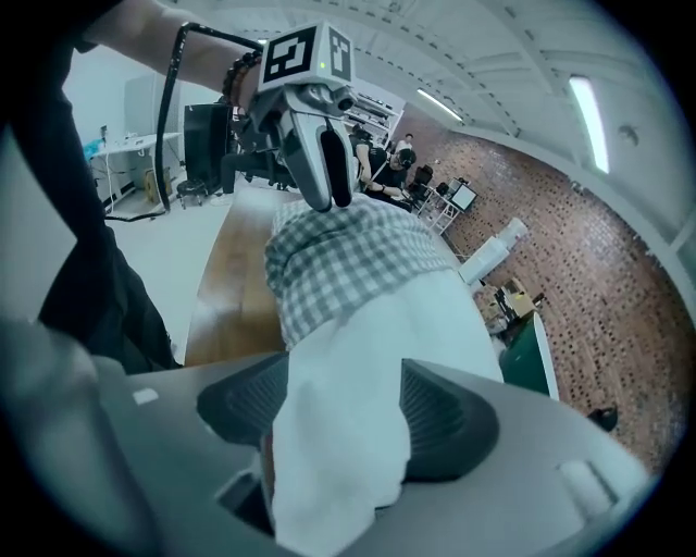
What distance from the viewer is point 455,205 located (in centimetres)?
286.7

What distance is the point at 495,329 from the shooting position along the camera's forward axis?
65.08 inches

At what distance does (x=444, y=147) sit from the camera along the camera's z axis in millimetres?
3537

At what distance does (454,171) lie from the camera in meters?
3.251

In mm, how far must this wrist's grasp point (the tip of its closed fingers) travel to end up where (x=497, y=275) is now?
3234

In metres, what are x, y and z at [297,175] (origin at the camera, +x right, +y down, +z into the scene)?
(-0.047, -0.092, 0.141)

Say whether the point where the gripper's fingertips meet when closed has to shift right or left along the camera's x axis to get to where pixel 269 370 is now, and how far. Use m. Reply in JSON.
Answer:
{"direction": "left", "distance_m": 0.030}

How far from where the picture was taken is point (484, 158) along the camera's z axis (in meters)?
2.471

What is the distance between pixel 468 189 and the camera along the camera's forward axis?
2.627 m

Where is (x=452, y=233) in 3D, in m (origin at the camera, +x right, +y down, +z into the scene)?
(2.298, -0.843, 3.188)

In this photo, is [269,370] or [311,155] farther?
[311,155]

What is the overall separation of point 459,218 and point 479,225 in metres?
0.531

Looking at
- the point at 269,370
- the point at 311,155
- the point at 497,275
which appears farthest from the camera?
the point at 497,275

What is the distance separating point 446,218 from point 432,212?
368mm

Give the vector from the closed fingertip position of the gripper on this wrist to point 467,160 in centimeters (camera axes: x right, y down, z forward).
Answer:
(278.3, -263.8, 277.9)

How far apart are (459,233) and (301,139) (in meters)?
3.837

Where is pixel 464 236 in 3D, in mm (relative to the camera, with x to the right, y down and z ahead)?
(2387, -720, 2902)

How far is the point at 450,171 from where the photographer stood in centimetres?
334.3

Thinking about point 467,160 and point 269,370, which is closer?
point 269,370

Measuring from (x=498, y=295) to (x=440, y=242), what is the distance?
161.4 cm

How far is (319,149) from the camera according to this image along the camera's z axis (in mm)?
137

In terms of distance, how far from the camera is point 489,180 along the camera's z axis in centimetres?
240.1

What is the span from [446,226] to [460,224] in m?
0.330

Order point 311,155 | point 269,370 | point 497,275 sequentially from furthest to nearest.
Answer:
point 497,275 → point 311,155 → point 269,370

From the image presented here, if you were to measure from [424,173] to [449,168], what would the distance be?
0.834 meters
